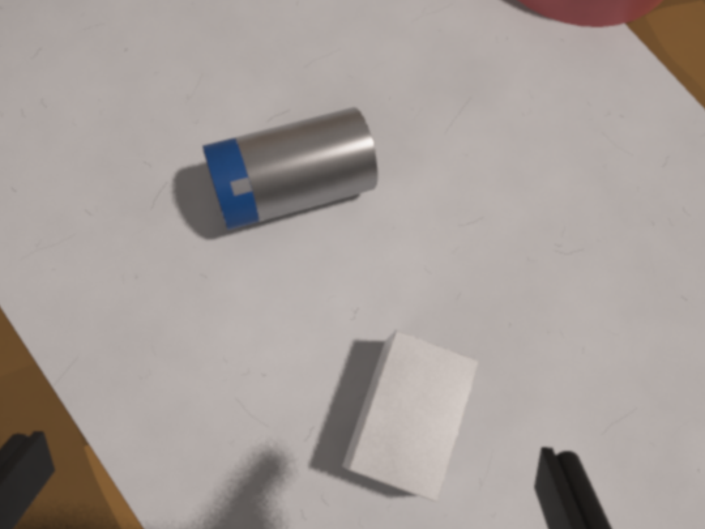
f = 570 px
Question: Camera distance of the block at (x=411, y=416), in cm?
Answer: 19.4

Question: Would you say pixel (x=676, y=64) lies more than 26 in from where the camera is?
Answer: No.

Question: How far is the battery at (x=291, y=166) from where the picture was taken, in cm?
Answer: 21.0

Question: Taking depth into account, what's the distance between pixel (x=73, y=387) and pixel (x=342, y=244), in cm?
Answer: 11.7

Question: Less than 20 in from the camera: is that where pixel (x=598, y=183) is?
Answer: Yes.

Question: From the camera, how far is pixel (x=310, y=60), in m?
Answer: 0.260

